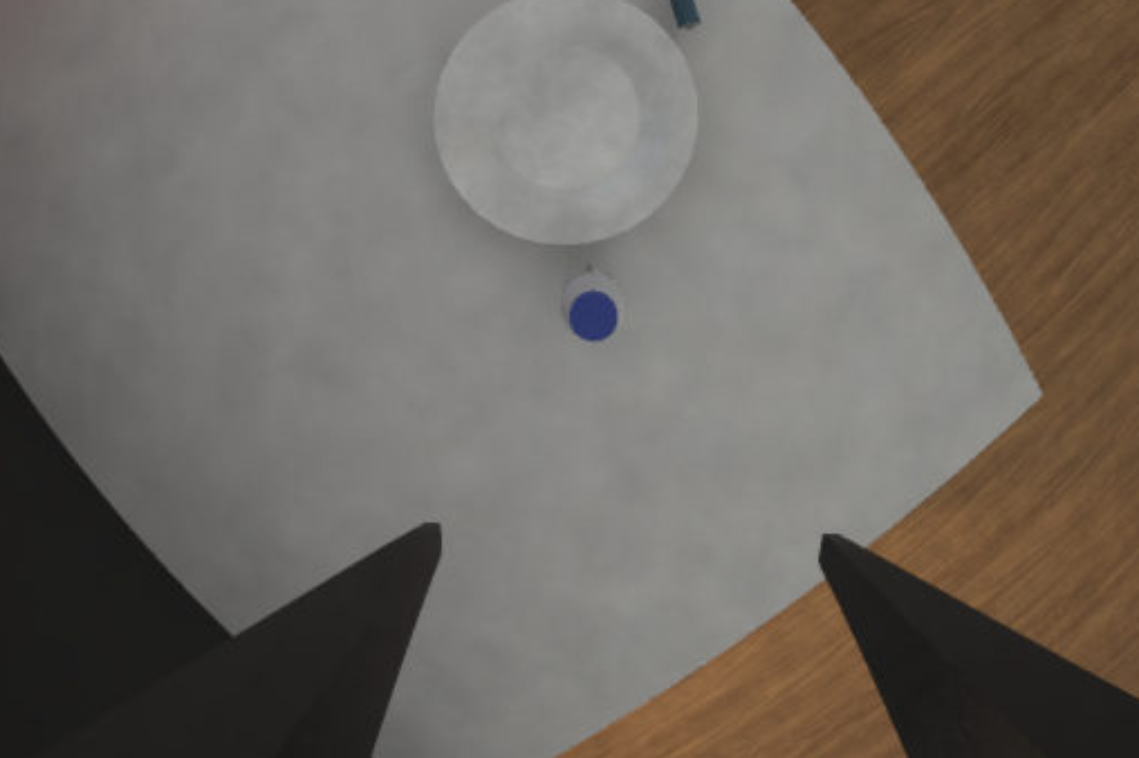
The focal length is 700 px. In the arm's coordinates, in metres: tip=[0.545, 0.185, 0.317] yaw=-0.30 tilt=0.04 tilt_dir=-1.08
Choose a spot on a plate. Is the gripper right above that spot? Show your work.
Plate: at (566, 115)
Going straight down, the gripper lands at: (599, 324)
Error right in the picture ≈ -0.028 m
Error up in the picture ≈ 0.144 m
Picture right, in the arm's axes = (cos(yaw), sin(yaw)) = (cos(-0.30), sin(-0.30)) = (0.955, -0.296)
Picture up, in the arm's axes = (-sin(yaw), cos(yaw)) = (0.296, 0.955)
Move = error right × picture right + error up × picture up = -0.028 × (0.955, -0.296) + 0.144 × (0.296, 0.955) = (0.016, 0.146) m
Target = tip + move = (0.545, 0.185) + (0.016, 0.146) = (0.561, 0.331) m
Length of the move = √(0.016² + 0.146²) = 0.147 m
Lined up (within 0.02 m)? 0.147 ≥ 0.02, so no
